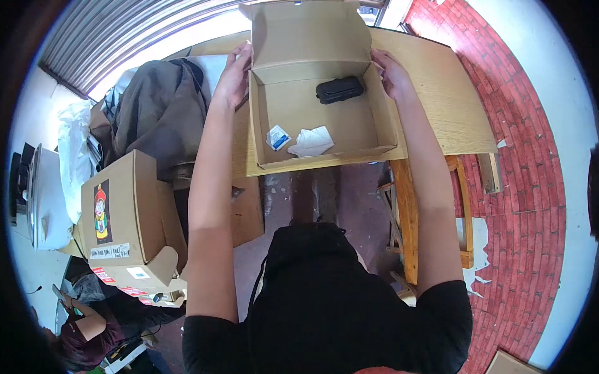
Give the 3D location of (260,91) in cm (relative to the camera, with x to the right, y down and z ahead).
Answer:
(-9.0, -21.7, 39.9)

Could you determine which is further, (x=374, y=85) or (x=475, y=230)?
(x=475, y=230)

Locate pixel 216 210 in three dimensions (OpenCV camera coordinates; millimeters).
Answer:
(-134, 37, 293)

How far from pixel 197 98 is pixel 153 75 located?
17.9cm

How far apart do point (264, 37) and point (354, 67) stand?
0.223m

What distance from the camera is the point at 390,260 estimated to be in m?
1.310

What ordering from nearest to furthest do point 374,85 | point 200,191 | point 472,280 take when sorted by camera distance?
point 200,191, point 374,85, point 472,280

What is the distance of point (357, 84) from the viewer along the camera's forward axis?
0.404 m

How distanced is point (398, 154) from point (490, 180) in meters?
0.481

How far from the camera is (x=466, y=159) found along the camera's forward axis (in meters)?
0.622

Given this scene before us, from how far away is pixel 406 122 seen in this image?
322 mm

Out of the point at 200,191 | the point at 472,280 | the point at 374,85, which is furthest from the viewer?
the point at 472,280

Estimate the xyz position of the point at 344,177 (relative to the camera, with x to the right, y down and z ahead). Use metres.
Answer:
(0.343, -0.071, 1.445)

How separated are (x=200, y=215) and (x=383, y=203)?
4.366 ft

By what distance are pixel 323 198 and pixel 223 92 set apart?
1192mm

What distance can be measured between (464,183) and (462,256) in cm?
32.2

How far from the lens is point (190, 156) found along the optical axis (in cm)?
37.4

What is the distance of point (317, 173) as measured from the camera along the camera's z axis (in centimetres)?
145.2

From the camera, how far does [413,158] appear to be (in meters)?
0.318

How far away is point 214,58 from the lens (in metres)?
0.434

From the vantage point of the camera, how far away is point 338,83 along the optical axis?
396mm

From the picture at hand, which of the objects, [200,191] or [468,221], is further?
[468,221]
